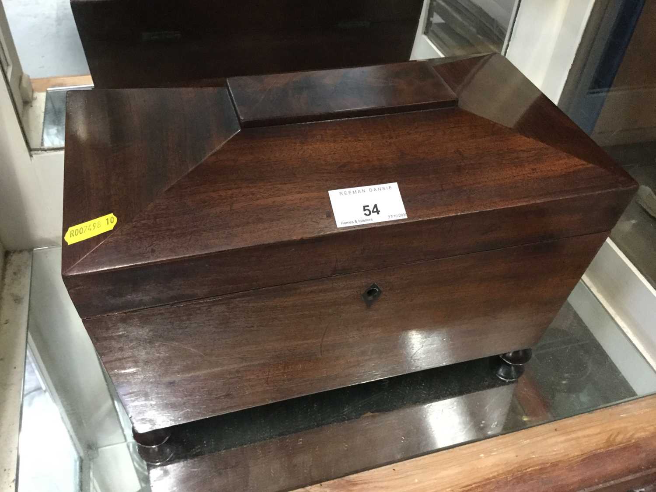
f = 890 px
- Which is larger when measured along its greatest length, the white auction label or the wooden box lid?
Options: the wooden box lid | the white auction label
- the wooden box lid
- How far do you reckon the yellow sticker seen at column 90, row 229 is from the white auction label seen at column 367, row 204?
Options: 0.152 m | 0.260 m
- 0.152 m
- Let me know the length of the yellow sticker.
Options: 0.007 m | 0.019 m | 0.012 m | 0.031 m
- 0.031 m
